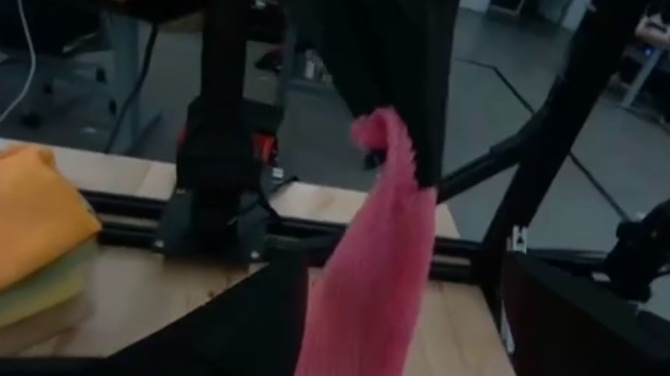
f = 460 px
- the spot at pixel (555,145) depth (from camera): 47.9 cm
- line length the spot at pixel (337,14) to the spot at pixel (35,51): 231.4 cm
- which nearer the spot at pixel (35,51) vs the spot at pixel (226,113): the spot at pixel (226,113)
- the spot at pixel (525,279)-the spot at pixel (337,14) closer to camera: the spot at pixel (525,279)
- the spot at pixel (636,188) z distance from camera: 300.6 cm
